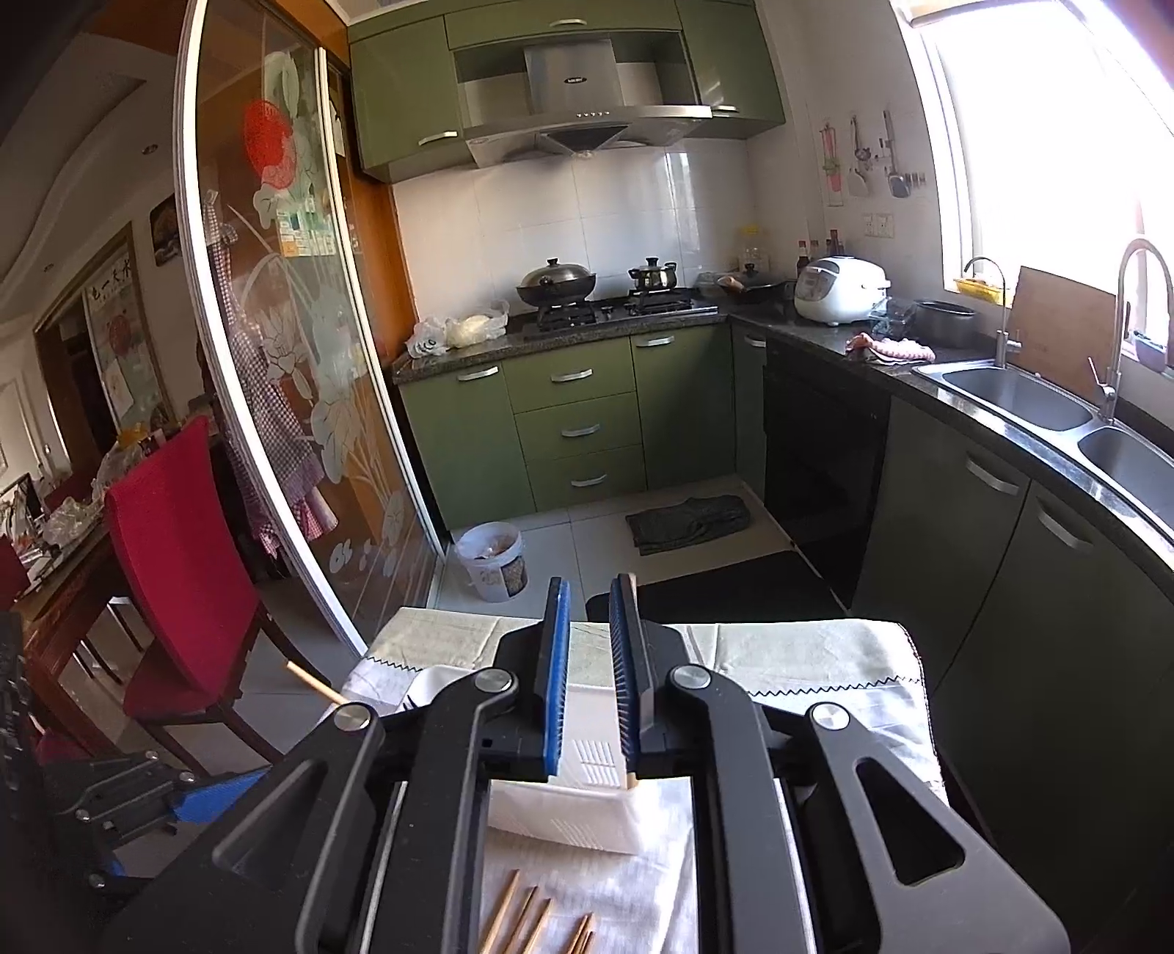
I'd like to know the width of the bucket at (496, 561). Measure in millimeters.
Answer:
Roughly 228 mm
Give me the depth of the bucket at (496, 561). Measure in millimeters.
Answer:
Roughly 1484 mm
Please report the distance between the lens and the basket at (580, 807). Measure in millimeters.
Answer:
Roughly 180 mm
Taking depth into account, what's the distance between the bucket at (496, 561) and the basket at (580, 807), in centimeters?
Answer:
Roughly 133.9 cm
